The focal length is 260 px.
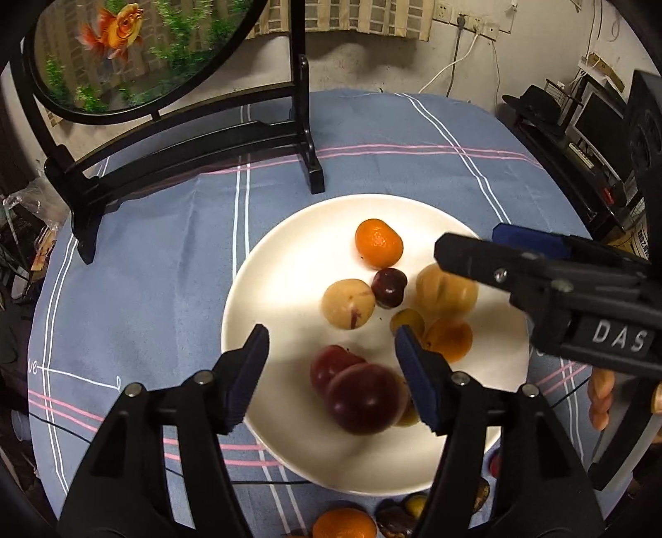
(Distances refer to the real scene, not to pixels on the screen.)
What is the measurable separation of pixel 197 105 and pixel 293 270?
0.701ft

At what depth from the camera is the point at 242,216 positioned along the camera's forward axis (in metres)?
0.264

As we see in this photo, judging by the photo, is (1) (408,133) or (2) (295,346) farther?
(1) (408,133)

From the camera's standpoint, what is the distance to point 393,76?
2.523ft

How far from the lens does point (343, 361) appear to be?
15.1cm

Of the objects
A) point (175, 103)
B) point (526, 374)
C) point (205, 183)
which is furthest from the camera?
point (175, 103)

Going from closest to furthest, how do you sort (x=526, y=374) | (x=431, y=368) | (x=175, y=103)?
(x=431, y=368), (x=526, y=374), (x=175, y=103)

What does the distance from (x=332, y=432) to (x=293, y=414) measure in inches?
1.23

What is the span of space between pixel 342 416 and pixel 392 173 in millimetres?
267

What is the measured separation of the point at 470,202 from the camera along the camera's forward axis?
10.62 inches

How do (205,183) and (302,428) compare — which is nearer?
(302,428)

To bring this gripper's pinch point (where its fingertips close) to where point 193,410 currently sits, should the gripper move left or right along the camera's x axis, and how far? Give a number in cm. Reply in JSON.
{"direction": "left", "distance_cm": 3.9}

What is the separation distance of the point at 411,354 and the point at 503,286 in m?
0.046

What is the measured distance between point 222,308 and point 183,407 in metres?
0.157

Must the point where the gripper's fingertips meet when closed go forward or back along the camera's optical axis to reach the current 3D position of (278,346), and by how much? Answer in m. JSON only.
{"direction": "forward", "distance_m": 0.055}

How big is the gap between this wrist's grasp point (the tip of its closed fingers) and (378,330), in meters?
0.082

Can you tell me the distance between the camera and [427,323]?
189 millimetres

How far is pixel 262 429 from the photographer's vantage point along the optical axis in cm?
13.5

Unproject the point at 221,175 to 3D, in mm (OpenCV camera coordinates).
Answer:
(-143, -114, 298)

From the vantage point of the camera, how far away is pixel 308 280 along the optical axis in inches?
8.46

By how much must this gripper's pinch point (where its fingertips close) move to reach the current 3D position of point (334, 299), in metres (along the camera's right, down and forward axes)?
(0.003, -0.008, 0.054)

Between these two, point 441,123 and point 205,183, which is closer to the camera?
point 205,183

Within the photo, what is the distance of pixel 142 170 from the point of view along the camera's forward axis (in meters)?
0.248

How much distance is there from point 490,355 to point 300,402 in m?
0.165

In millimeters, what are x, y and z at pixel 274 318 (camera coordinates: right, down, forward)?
(-44, 44, 194)

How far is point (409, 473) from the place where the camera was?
12.6 cm

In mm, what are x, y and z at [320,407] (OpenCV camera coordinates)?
(-8, 107, 165)
